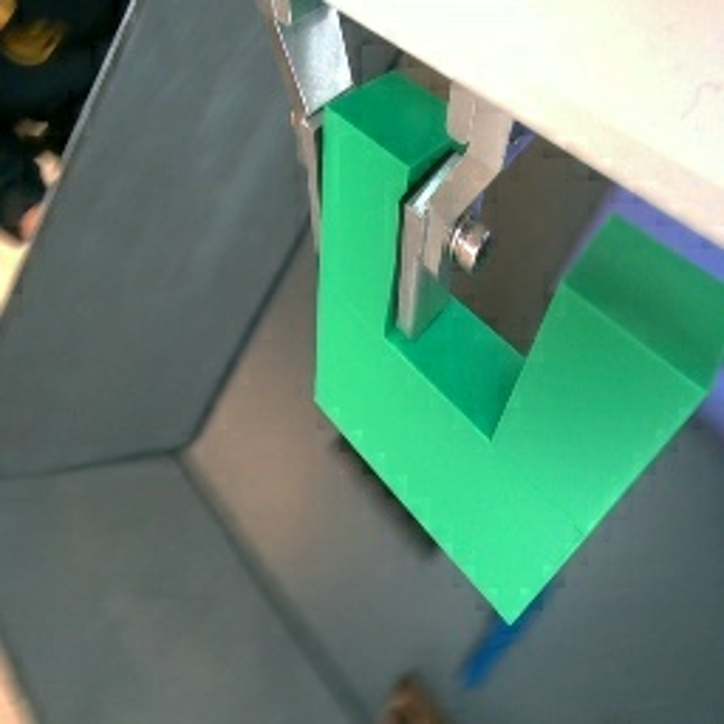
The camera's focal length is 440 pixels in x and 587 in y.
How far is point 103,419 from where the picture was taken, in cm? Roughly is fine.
Around 48 cm.
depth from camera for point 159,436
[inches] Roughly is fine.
Around 20 in.
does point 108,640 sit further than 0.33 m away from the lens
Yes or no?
Yes.
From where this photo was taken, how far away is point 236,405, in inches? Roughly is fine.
Around 20 in.
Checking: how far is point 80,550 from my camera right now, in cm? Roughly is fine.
Around 45 cm.
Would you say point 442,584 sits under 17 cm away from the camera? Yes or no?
No.
